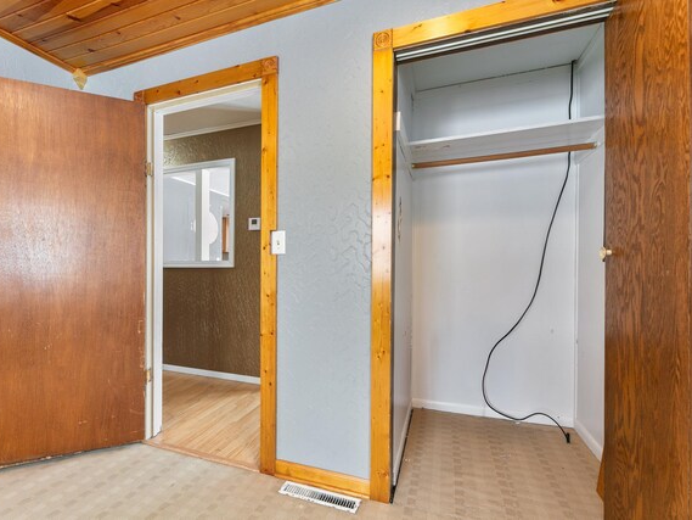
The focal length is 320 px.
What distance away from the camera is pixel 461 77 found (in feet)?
7.11

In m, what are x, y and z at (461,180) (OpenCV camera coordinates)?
(0.79, -0.55, 2.23)

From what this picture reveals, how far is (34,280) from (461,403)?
2.64m

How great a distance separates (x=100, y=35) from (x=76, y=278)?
1293 millimetres

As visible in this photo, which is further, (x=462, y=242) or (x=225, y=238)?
(x=225, y=238)

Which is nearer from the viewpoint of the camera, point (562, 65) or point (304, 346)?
point (304, 346)

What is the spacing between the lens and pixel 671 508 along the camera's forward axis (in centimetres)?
86

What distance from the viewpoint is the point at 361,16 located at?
4.62ft

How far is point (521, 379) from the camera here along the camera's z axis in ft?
6.98

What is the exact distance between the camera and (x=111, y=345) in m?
1.70

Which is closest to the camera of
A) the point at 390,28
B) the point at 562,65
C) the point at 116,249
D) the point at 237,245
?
the point at 390,28

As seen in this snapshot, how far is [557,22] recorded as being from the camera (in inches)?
48.8

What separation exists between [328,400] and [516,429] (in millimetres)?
1332

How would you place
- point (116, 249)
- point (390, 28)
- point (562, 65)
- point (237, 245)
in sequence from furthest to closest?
point (237, 245)
point (562, 65)
point (116, 249)
point (390, 28)

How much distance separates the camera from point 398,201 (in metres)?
1.58

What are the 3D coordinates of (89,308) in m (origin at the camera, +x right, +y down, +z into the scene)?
(-1.38, 0.26, 1.66)

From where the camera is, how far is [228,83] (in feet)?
5.31

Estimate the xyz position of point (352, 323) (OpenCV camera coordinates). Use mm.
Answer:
(24, 285, 1426)

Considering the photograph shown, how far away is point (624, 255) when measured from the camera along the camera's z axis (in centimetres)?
111

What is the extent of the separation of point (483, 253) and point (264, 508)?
1889mm

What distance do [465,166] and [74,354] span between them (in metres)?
2.59

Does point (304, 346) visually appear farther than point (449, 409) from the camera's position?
No

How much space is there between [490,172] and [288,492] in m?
2.17
